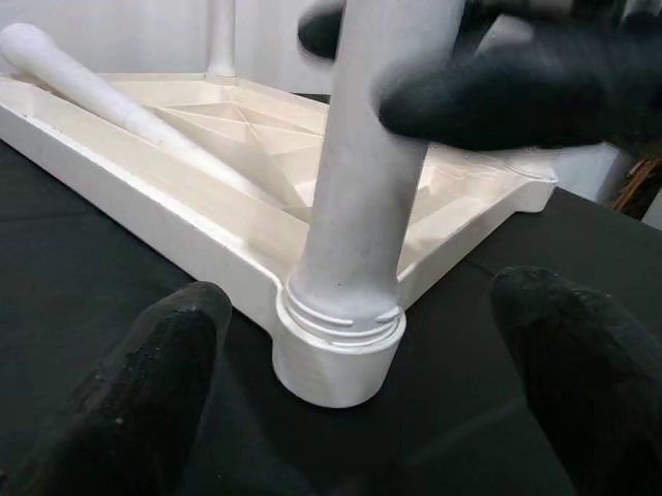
Q1. The spot at pixel (178, 52) is how far from the camera?
A1. Approximately 59.7 centimeters.

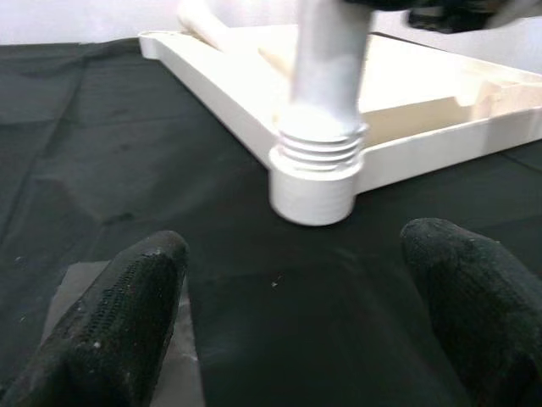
Q2. The spot at pixel (177, 114) is how far from the camera?
A2. Approximately 36.1 centimeters.

